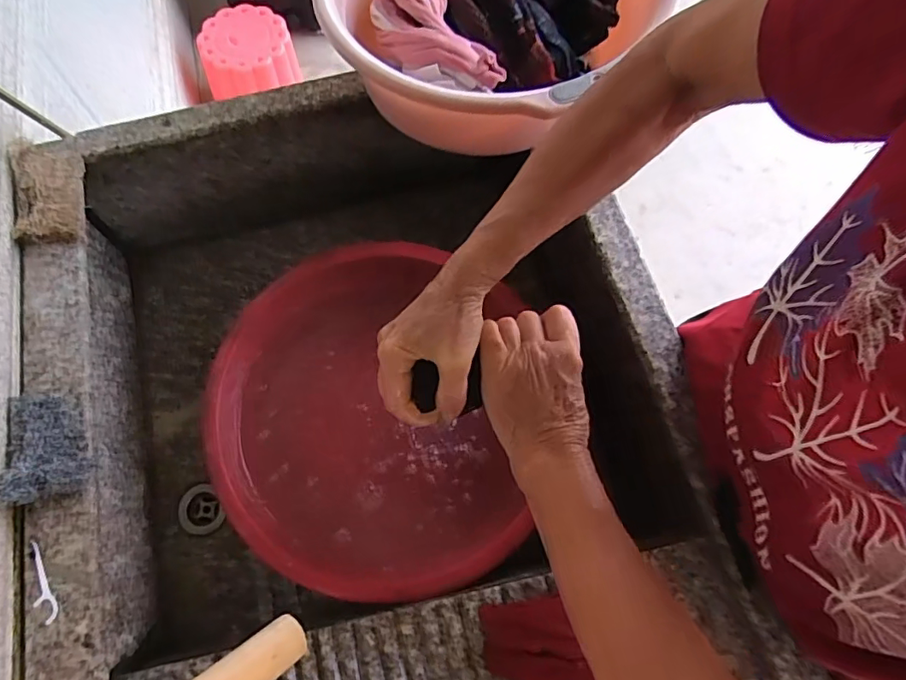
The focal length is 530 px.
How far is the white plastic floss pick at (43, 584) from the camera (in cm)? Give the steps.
Endpoints: (30, 541), (57, 620)
Real size ≈ 6.8 cm
Size in the image = √((57 - 30)² + (620 - 541)²) = 83 px
Distance from the camera = focal length · real size / size in the image = 530 · 6.8 / 83 = 43.4 cm
